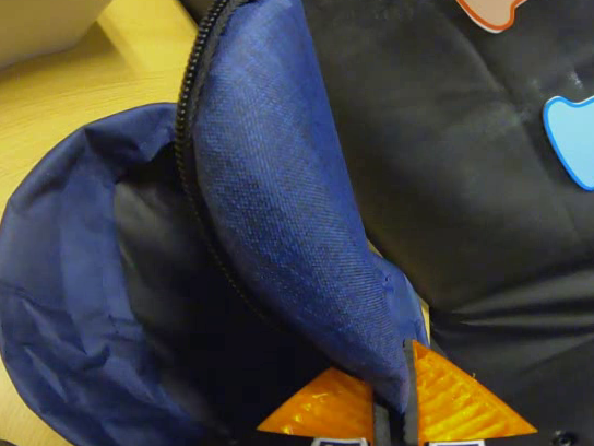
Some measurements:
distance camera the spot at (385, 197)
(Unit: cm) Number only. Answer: 48.7
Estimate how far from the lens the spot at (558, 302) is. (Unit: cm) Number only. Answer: 48.2
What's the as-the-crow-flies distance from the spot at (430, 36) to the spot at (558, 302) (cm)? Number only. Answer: 54.6
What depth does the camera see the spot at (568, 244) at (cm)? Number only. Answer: 42.0
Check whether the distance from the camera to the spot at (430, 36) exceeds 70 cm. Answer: no
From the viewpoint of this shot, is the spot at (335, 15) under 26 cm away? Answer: no
